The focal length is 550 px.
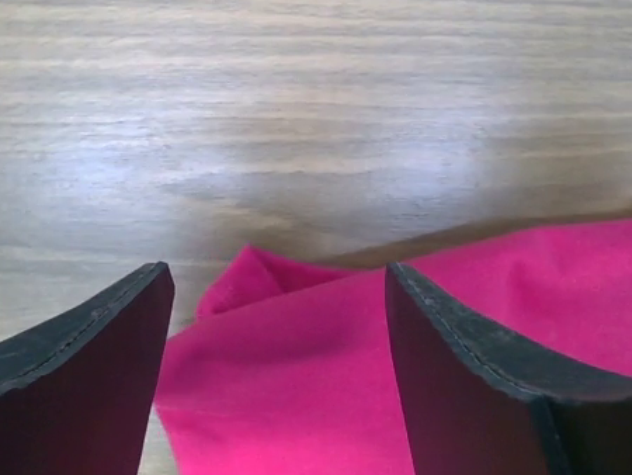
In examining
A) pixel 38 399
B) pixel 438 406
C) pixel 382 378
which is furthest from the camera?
pixel 382 378

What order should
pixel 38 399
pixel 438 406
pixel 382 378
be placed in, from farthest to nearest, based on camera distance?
pixel 382 378 > pixel 438 406 > pixel 38 399

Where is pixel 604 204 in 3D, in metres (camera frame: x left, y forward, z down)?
(-0.117, 0.225, -0.013)

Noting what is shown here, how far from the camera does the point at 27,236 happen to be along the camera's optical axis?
0.208 meters

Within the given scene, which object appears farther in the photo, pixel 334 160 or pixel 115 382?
pixel 334 160

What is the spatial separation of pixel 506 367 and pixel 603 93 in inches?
7.14

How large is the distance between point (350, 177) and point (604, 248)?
9.5cm

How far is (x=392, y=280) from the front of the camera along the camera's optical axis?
13.7 cm

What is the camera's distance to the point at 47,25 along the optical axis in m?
0.197

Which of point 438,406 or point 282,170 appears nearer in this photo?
point 438,406

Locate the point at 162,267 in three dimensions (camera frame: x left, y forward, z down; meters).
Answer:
(0.041, 0.144, 0.008)

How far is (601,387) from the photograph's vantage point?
66mm

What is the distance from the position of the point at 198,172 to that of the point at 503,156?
12.0cm

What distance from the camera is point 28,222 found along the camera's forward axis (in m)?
0.207

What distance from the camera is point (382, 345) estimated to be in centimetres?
19.9

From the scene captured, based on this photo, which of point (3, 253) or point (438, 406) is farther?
point (3, 253)

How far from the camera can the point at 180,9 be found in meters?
0.201

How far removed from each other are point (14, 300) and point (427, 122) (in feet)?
0.575

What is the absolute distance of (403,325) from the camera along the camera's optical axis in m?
0.124

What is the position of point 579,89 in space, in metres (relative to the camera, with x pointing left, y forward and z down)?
(-0.104, 0.218, -0.059)

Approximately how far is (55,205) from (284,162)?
0.090m

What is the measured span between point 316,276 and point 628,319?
0.116 metres

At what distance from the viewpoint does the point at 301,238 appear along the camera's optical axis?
0.217 metres
